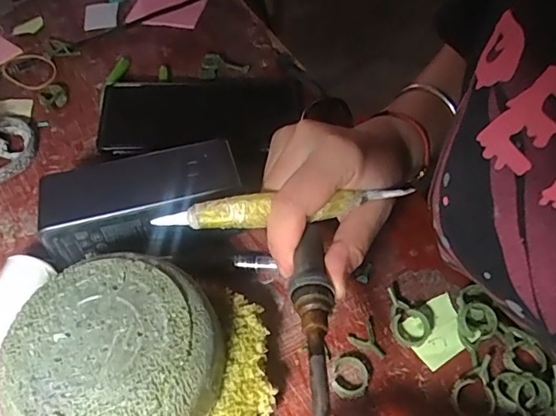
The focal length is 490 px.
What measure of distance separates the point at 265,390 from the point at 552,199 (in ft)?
0.555

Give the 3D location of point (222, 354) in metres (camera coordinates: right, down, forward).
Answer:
(-0.030, 0.079, 0.266)

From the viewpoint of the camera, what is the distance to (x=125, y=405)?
0.218 m

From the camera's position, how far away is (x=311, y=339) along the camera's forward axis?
23.3 cm

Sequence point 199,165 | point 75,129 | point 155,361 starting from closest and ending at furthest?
point 155,361, point 199,165, point 75,129

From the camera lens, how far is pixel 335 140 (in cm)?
27.4

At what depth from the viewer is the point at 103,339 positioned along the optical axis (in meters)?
0.235

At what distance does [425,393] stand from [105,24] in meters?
0.470

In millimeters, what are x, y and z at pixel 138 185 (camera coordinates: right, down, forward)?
(-89, -14, 316)

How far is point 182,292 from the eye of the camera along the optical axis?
250 mm

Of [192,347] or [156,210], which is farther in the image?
[156,210]

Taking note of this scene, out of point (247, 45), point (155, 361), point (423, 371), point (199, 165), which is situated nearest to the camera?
point (155, 361)

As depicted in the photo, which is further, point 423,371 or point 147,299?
point 423,371

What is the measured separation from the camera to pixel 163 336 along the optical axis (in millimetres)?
236

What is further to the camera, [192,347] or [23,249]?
[23,249]

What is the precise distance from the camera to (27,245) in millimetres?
357

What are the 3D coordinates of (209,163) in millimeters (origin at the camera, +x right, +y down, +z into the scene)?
(-45, -29, 325)

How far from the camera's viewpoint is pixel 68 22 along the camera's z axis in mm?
529

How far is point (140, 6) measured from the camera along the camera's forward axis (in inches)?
21.08

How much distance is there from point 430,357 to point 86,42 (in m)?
0.435

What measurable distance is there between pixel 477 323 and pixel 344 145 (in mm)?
144

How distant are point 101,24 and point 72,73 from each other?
83 millimetres

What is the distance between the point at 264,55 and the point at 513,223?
32.4 centimetres
